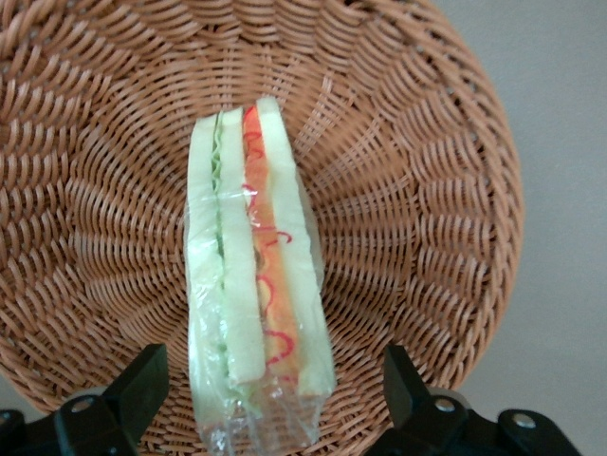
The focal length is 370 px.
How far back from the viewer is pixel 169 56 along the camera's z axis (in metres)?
0.199

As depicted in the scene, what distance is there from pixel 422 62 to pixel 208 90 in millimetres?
115

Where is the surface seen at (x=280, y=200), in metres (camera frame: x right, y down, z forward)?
(-0.011, -0.014, 0.156)

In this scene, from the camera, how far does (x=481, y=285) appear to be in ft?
0.642

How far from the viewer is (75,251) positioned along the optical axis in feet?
0.771

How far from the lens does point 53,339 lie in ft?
0.720

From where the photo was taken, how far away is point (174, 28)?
0.186 meters

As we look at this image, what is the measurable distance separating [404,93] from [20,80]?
18.6 cm

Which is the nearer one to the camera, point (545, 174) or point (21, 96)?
point (21, 96)

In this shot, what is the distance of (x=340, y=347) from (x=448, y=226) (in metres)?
0.106

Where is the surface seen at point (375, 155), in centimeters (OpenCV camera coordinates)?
(4.0, -4.5, 21.2)

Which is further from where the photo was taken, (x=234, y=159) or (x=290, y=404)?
(x=234, y=159)

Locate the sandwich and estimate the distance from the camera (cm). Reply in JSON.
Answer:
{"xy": [254, 286], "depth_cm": 13.4}

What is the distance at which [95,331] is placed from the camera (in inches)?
9.37

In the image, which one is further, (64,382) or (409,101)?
(64,382)

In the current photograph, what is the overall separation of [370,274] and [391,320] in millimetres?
36

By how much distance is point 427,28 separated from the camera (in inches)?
6.14

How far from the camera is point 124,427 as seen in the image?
113 millimetres
